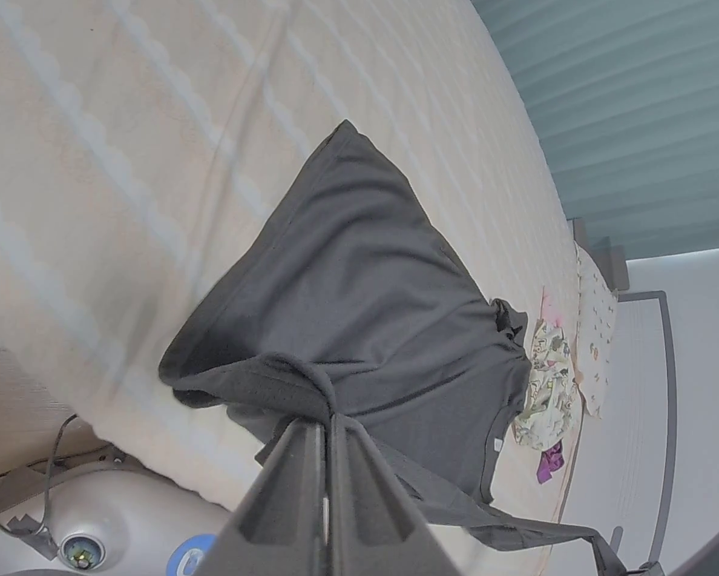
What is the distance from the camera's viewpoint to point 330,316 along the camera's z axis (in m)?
0.26

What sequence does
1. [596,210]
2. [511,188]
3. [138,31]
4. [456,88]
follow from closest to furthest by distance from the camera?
[138,31], [456,88], [511,188], [596,210]

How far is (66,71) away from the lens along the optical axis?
0.12 meters

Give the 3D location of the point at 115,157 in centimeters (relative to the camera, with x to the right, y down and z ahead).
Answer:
(-15.0, -7.9, 15.0)

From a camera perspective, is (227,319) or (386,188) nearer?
(227,319)

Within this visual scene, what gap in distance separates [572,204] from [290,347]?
6.682 feet

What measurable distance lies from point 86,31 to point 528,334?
2.826 feet

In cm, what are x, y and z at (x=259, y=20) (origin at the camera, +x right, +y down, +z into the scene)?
(-9.0, -25.4, 22.8)

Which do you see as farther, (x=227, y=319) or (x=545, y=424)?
(x=545, y=424)

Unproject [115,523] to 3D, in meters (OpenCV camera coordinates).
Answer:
(-0.263, 0.276, 0.246)

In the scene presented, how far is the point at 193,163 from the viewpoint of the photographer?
189 mm

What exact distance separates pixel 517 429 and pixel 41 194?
780 mm

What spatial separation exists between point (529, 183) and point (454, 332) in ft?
2.31

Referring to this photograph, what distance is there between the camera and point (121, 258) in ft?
0.51

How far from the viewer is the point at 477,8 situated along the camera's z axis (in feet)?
3.59

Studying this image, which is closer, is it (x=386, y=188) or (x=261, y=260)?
(x=261, y=260)

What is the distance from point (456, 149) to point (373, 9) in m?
0.27

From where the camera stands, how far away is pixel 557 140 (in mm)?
1428

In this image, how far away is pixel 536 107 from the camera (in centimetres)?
134.8

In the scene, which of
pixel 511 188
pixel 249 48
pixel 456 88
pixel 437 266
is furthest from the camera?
pixel 511 188

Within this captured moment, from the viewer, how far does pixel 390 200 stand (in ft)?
1.06

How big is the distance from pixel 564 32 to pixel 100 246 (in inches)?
69.96

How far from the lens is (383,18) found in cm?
39.3
